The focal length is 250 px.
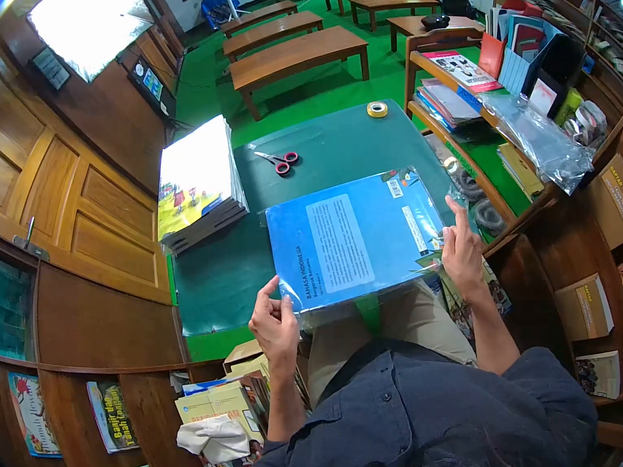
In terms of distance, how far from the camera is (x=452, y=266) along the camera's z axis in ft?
1.042

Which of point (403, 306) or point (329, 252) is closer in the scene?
point (329, 252)

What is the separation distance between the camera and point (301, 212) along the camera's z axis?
46.1 cm

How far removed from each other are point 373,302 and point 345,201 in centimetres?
32.9

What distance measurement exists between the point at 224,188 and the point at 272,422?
16.80 inches

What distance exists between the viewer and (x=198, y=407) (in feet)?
1.504

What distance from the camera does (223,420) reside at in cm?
43.1

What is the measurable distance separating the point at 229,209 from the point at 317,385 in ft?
1.420

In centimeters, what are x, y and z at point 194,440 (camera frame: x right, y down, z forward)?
(-28.2, 49.1, 39.1)

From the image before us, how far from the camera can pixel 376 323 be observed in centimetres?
57.5

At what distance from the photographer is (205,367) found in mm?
751

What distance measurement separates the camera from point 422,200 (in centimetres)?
41.5

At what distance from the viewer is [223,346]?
3.759ft

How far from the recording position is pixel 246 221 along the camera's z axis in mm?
490

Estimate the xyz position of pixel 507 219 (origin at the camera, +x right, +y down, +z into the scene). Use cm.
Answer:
(69.8, -5.0, 68.9)

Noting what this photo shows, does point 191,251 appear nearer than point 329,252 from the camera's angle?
No

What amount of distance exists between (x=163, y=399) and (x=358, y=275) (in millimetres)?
768

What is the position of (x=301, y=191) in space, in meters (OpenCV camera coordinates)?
(-0.019, -0.083, 0.493)

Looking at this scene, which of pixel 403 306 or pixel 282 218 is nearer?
pixel 282 218

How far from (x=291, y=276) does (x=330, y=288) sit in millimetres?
68

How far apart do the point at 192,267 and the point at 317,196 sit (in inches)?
11.71
